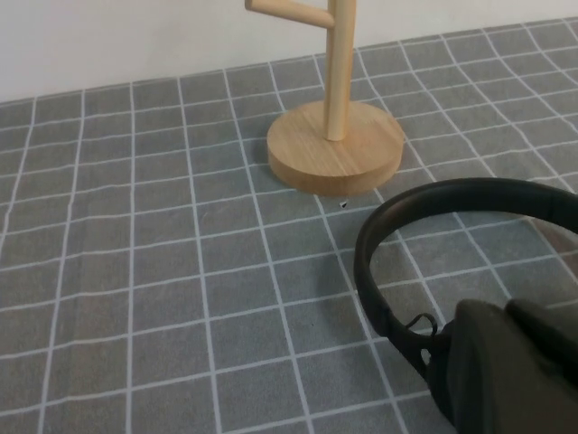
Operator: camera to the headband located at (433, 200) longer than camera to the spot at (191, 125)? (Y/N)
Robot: N
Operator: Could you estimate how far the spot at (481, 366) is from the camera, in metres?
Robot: 0.089 m
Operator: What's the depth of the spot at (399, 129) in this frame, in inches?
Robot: 18.6 in
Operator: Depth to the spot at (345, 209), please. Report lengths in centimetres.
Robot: 42.6 cm
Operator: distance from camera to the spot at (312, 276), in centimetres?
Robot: 37.8 cm
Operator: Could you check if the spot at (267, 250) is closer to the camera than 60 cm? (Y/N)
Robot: Y
